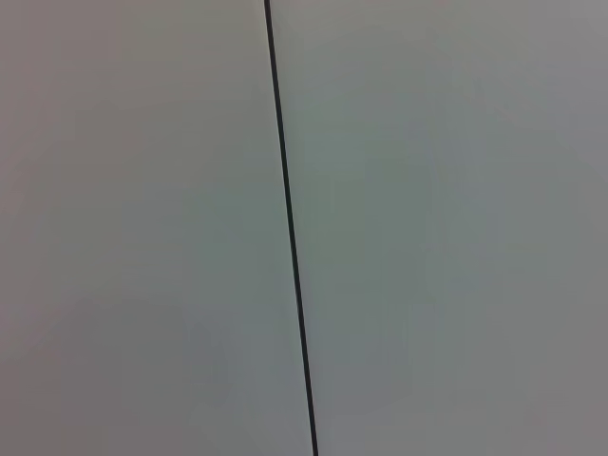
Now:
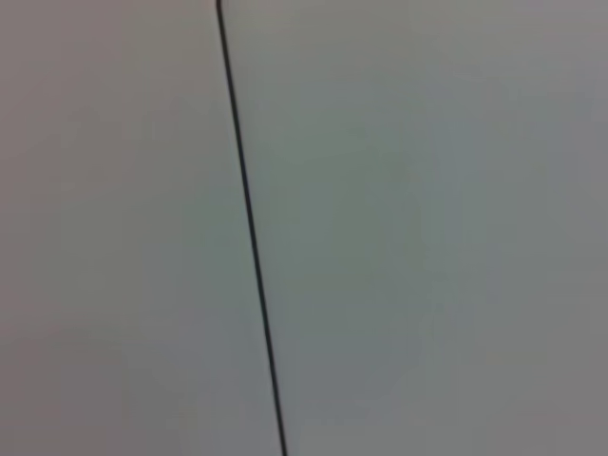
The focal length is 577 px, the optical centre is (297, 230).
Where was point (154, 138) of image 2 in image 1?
[196, 143]
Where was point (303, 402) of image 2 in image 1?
[318, 389]
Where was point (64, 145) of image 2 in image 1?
[118, 146]
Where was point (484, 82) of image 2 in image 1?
[490, 104]
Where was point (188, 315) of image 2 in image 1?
[217, 302]
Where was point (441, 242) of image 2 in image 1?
[449, 247]
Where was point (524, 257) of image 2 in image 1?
[526, 264]
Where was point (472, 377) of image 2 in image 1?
[476, 375]
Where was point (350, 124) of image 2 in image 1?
[368, 138]
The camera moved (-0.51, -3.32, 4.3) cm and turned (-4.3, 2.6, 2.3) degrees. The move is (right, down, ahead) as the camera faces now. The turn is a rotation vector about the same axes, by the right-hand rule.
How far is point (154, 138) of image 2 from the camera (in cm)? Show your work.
Match in image 1: (196, 143)
Lens distortion: small
With the camera's turn undone = (196, 143) rotated by (4.3, -2.6, -2.3) degrees = (163, 102)
Shift in y = 102 - 138 = -36 px
Pixels from centre = 102 - 230 = -128 px
Depth = (focal length × move down - pixels from centre × move ahead) / shift = (577 × (-3.32) - (-128) × 4.3) / (-36) = (-1915.64 - (-550.4)) / (-36) = -1365.24 / (-36) = 37.9 cm
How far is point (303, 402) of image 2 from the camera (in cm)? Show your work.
Match in image 1: (318, 389)
Lens distortion: small
With the camera's turn undone = (318, 389) rotated by (4.3, -2.6, -2.3) degrees = (297, 343)
Shift in y = 343 - 402 = -59 px
Pixels from centre = 343 - 230 = 113 px
Depth = (focal length × move down - pixels from centre × move ahead) / shift = (577 × (-3.32) - 113 × 4.3) / (-59) = (-1915.64 - 485.9) / (-59) = -2401.54 / (-59) = 40.7 cm
